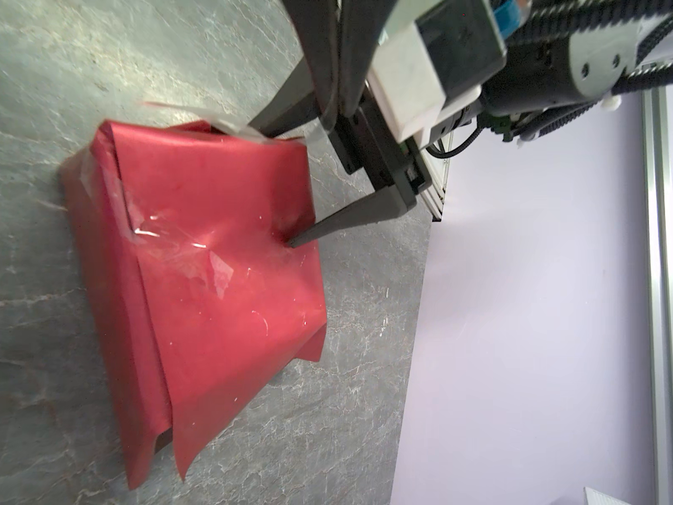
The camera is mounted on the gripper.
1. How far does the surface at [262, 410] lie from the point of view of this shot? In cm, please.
29 centimeters
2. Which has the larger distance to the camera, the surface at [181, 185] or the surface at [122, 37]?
the surface at [122, 37]
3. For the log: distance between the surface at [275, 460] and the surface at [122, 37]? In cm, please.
37 centimeters
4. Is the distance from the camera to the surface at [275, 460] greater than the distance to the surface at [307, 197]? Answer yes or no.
yes
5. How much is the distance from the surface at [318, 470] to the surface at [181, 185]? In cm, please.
37 centimeters
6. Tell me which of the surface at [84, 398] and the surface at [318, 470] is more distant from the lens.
the surface at [318, 470]
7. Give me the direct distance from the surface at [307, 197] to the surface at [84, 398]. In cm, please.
19 centimeters
